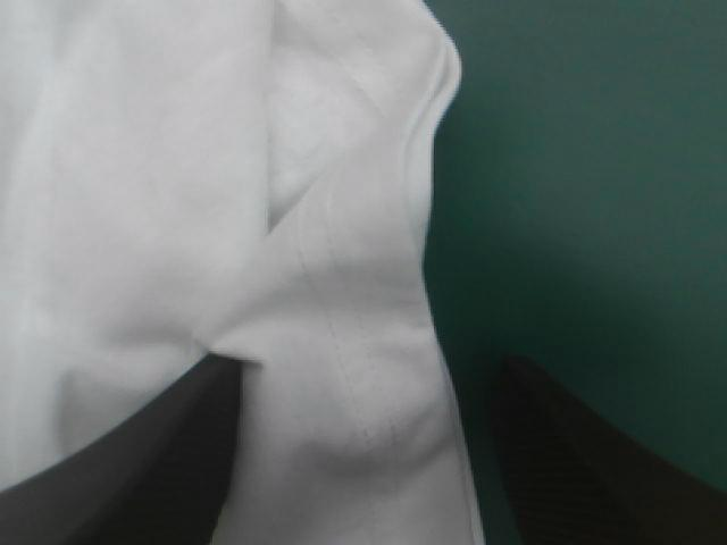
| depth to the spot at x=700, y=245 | 12.1 centimeters |
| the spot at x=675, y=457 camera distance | 13.0 centimeters |
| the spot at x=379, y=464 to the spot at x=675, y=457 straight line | 6.9 centimeters |
